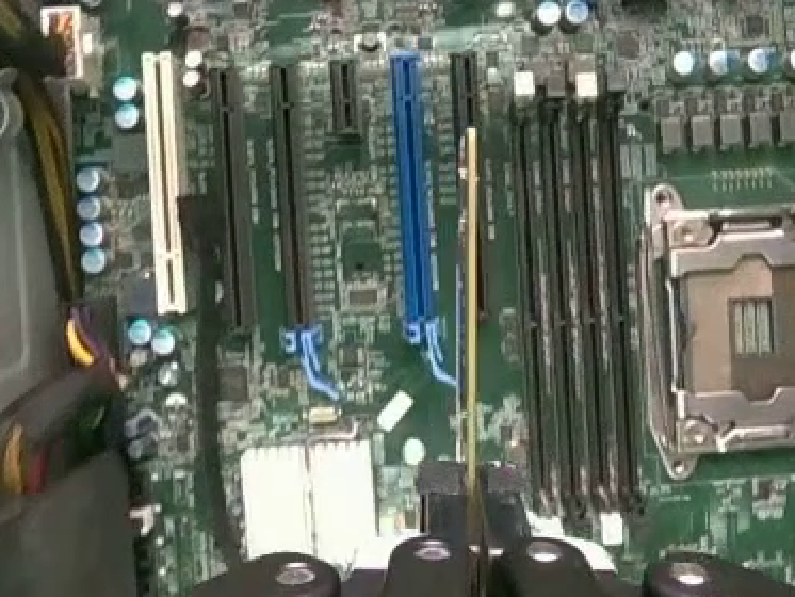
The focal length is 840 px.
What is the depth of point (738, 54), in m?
0.30
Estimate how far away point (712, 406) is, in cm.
29.1
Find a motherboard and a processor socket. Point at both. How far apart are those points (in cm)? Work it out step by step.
Motherboard: pixel (683, 88), depth ≈ 29.5 cm
Processor socket: pixel (744, 286), depth ≈ 29.4 cm
Gap in the image plane ≈ 7.3 cm
Depth gap = 29.5 − 29.4 = 0.1 cm
Distance = √(gap in the image plane² + depth gap²) = √(7.3² + 0.1²) = 7.3 cm
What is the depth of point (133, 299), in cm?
28.6
